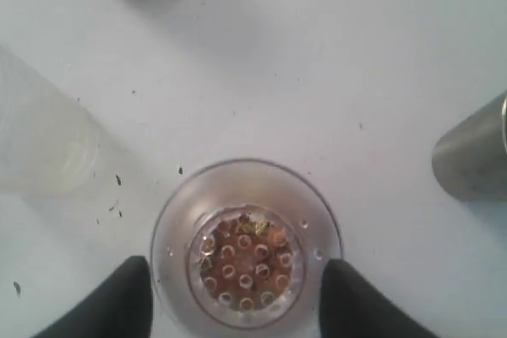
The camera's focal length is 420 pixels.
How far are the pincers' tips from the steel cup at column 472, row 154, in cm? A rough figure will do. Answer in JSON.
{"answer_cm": 22}
